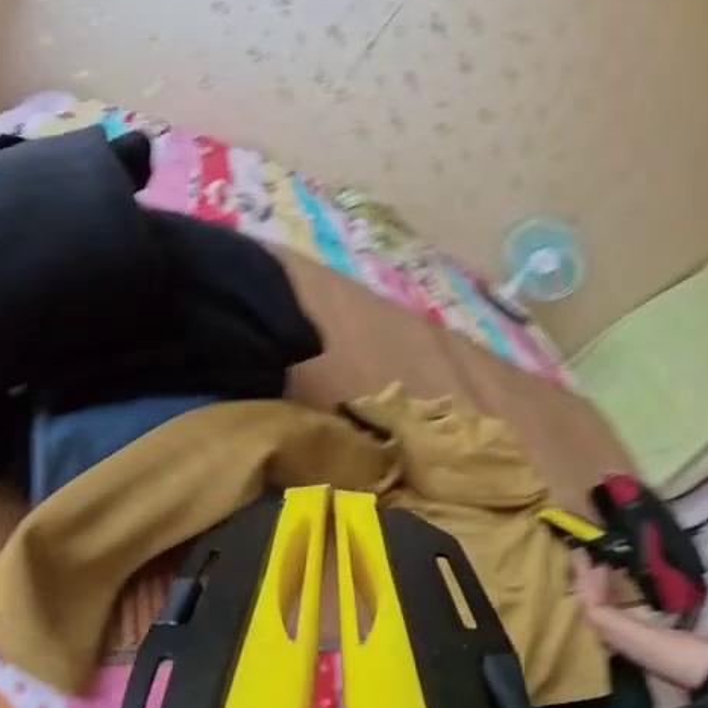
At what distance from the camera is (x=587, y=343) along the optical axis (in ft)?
9.153

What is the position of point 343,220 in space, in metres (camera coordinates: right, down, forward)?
(-0.037, -0.514, 1.655)

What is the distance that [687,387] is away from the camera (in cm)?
221.4

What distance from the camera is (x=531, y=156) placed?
192.8 centimetres

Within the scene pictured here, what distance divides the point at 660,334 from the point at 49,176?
3.126 m

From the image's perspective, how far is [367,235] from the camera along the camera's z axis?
1589 millimetres

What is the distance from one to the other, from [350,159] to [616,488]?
1593 millimetres

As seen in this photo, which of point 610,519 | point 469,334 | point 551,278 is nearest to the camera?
point 610,519

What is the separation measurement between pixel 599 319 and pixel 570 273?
1027mm

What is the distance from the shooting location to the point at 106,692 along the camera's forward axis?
0.206 meters

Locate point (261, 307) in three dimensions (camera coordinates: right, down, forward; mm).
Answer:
(-84, -46, 398)

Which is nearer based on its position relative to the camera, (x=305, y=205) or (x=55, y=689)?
(x=55, y=689)

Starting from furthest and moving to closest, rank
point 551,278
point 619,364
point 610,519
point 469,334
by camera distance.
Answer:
1. point 619,364
2. point 551,278
3. point 469,334
4. point 610,519

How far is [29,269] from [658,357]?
307.2 cm

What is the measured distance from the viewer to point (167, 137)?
4.714 feet

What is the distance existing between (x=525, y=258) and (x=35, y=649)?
210.6 centimetres

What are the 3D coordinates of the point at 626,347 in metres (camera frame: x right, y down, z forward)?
(1.815, -0.160, 2.611)

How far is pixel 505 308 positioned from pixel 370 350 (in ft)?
4.293

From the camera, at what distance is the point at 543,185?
2.028m

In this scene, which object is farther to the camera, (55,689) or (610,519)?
(610,519)

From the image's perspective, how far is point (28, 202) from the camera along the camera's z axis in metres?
0.242

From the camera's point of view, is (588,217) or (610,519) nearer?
(610,519)

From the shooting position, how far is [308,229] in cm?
131.6
